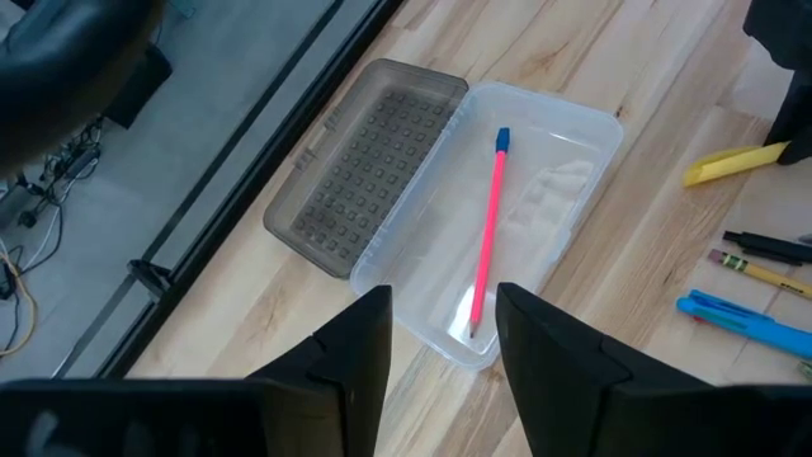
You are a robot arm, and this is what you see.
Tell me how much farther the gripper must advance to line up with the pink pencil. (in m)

0.268

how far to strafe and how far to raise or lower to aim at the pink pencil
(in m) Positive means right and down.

(0.071, -0.010)

